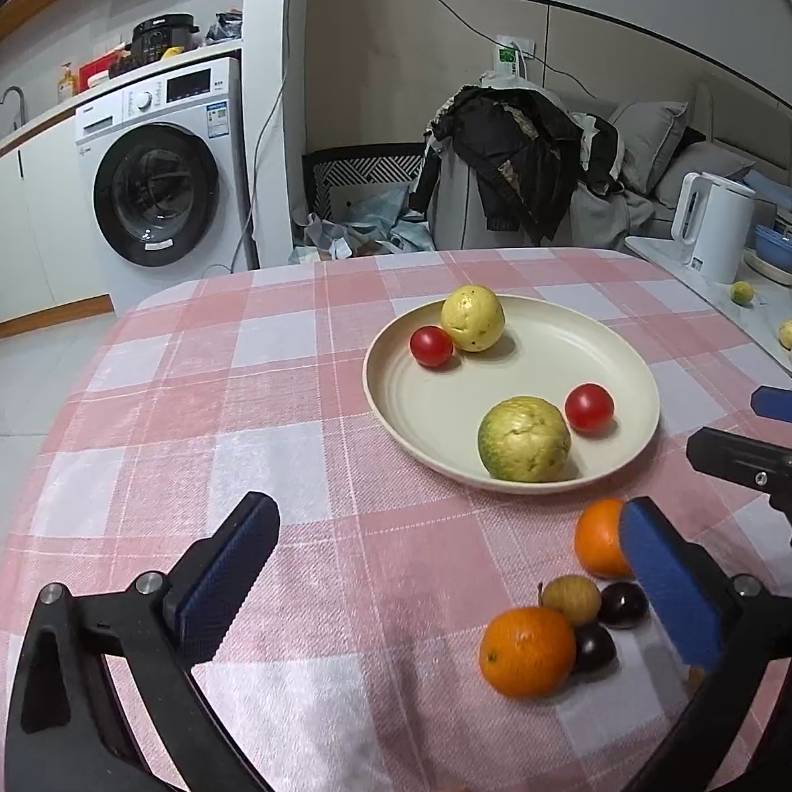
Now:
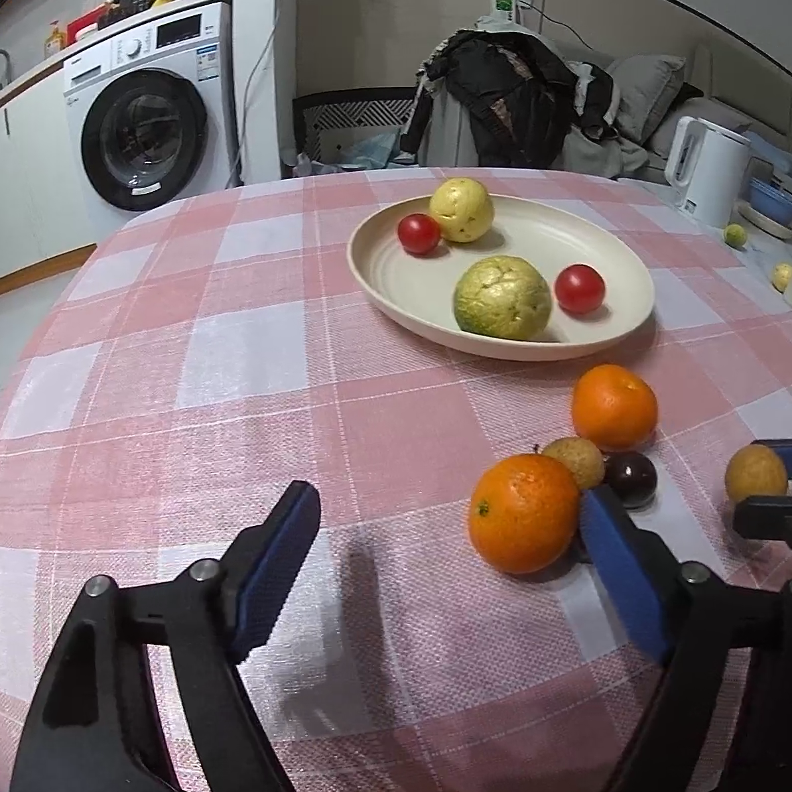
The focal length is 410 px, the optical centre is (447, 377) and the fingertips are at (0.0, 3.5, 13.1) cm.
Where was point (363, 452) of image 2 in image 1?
[385, 585]
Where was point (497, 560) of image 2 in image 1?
[504, 688]
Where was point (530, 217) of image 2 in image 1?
[541, 319]
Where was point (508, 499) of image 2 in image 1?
[512, 654]
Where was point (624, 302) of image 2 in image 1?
[632, 415]
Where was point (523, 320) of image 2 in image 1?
[540, 469]
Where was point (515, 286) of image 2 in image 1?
[539, 441]
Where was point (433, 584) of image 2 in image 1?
[450, 699]
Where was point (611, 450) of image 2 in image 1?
[608, 577]
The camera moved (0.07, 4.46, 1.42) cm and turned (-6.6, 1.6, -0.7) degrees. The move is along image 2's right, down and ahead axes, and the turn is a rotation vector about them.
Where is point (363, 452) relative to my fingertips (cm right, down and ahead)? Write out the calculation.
Same point in image 1: (385, 585)
Lens distortion: too large to triangulate
Estimated depth ≈ 16.5 cm
Right of the camera = (x - centre x) * depth / focal length = (363 - 447) * 16.5 / 410 = -3.4 cm
Down from the camera = (y - centre y) * depth / focal length = (452 - 377) * 16.5 / 410 = 3.0 cm
Offset = (right, down, depth) - fingertips = (-3.4, 3.0, 16.5) - (0.0, 3.5, 13.1) = (-3.4, -0.5, 3.4) cm
Between the fingers? no
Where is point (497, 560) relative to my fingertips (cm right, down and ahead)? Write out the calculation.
Same point in image 1: (504, 688)
Lens distortion: too large to triangulate
Estimated depth ≈ 11.6 cm
Right of the camera ≈ 1.5 cm
Down from the camera ≈ 5.6 cm
Offset = (right, down, depth) - fingertips = (1.5, 5.6, 11.6) - (0.0, 3.5, 13.1) = (1.5, 2.1, -1.5) cm
Between the fingers? maybe
